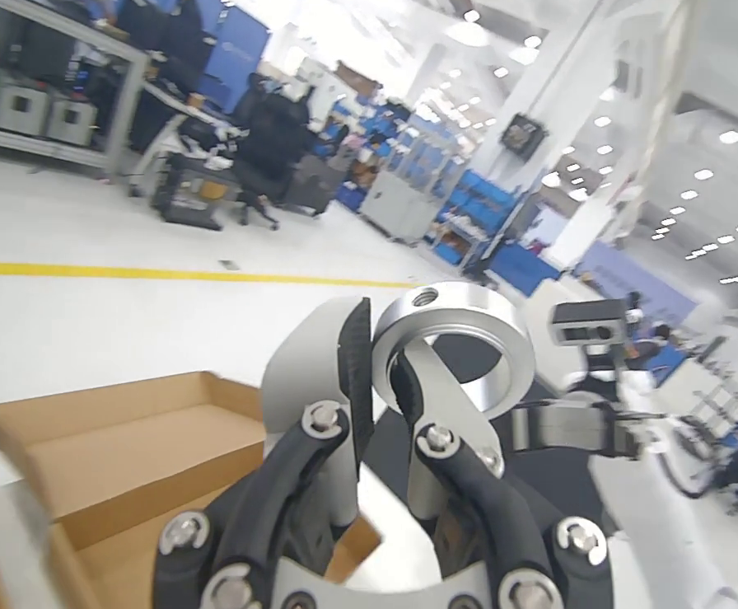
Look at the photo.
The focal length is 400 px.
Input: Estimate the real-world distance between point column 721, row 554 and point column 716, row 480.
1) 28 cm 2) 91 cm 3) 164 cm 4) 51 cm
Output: 3)
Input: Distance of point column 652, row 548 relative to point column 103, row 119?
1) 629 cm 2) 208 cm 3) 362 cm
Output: 3)
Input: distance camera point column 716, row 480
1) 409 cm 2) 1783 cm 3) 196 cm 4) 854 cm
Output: 1)
